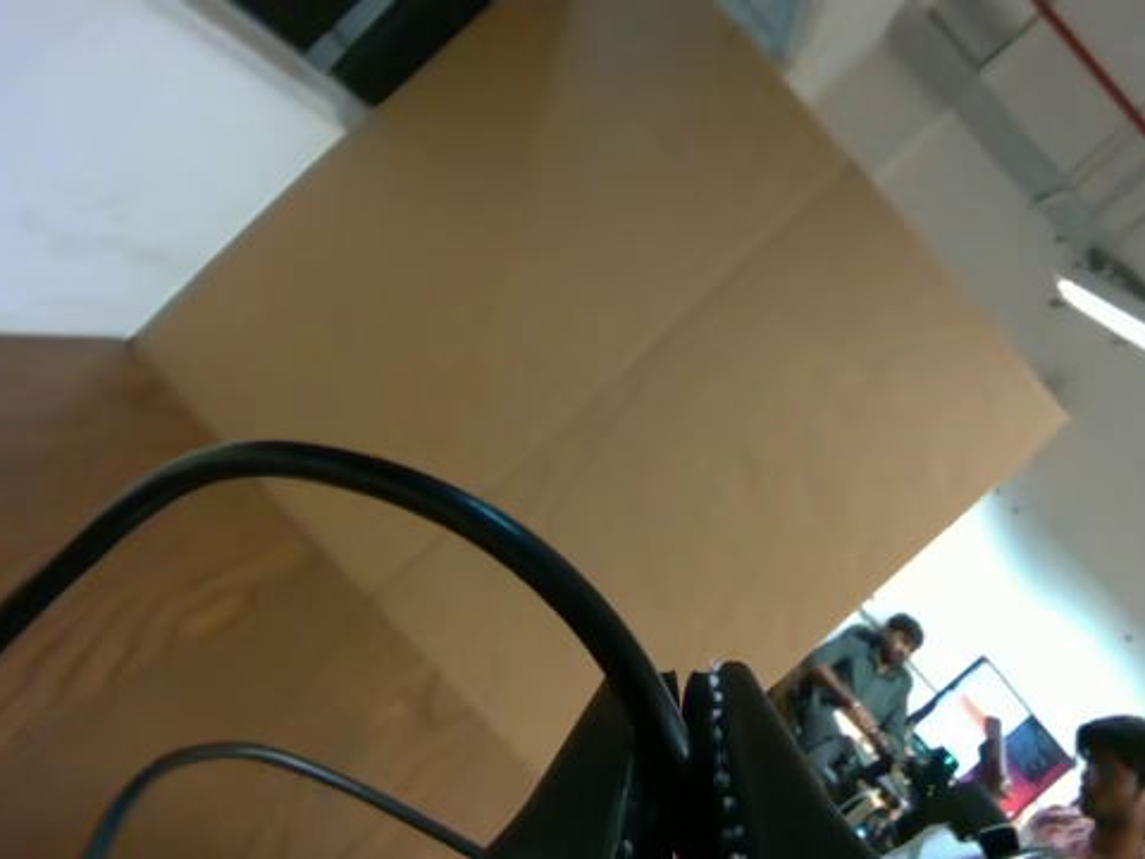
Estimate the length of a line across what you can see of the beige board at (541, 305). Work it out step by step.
True size ~ 80.8 cm
Endpoints: (375, 118), (829, 628)
Size in the image = sqrt((829 - 375)**2 + (628 - 118)**2) = 683 px
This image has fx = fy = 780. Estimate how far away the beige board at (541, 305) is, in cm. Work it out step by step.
Depth = focal length * true size / size in the image = 780 * 80.8 / 683 = 92.3 cm
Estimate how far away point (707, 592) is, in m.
0.947
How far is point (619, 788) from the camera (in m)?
0.064
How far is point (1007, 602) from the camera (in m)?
3.671
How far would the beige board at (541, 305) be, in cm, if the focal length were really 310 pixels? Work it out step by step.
Depth = focal length * true size / size in the image = 310 * 80.8 / 683 = 36.7 cm
